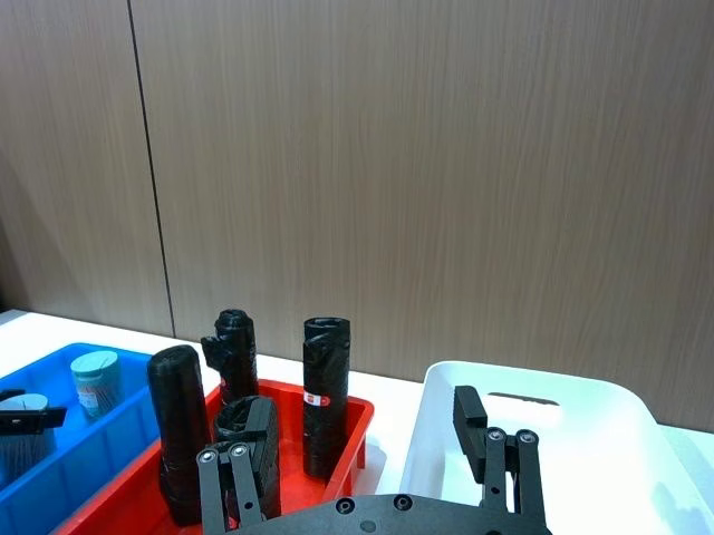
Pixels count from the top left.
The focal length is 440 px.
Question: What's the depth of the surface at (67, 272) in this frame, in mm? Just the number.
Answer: 772

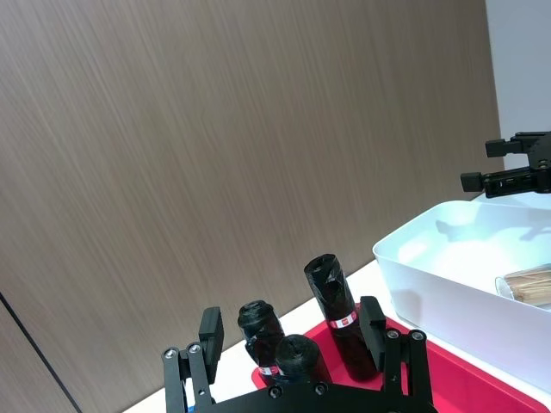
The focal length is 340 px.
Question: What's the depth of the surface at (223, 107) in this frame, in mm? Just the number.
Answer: 520

